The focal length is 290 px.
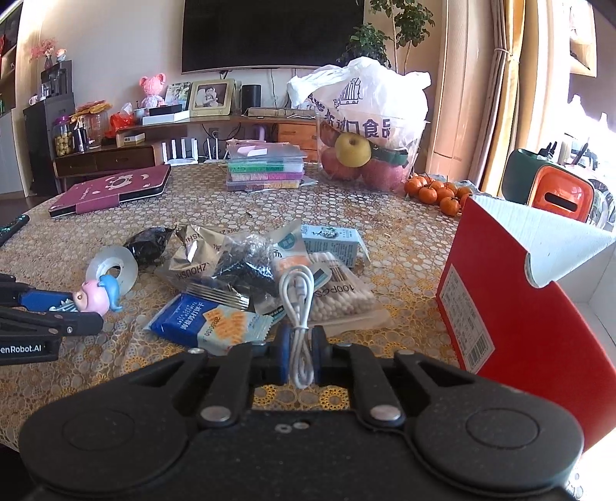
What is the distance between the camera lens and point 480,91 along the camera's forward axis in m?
1.166

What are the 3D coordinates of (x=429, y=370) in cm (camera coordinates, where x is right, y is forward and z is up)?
(3.7, 7.6, -3.6)

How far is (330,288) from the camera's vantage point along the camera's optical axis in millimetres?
236

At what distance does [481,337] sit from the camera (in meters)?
0.171

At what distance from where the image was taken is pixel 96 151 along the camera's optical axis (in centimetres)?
161.4

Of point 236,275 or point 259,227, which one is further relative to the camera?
point 259,227

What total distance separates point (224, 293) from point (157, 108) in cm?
191.9

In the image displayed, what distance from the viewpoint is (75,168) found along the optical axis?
5.546 feet

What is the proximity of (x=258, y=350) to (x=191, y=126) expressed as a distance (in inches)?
78.61

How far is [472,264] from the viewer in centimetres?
19.7

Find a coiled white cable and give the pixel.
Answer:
[298,293]

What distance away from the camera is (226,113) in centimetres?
173.3

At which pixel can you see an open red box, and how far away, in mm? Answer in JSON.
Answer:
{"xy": [520, 328], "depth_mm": 129}

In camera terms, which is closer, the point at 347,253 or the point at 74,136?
the point at 347,253

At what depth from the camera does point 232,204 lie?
429 millimetres

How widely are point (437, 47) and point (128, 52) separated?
7.183 feet

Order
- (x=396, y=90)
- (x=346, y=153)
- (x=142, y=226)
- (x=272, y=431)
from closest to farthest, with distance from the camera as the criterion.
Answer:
(x=272, y=431)
(x=142, y=226)
(x=396, y=90)
(x=346, y=153)

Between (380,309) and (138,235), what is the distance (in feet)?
0.838

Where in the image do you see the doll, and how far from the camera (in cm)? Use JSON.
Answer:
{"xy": [96, 297], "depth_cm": 18.7}

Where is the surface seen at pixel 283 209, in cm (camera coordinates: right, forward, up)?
(-3.6, 41.8, 5.9)
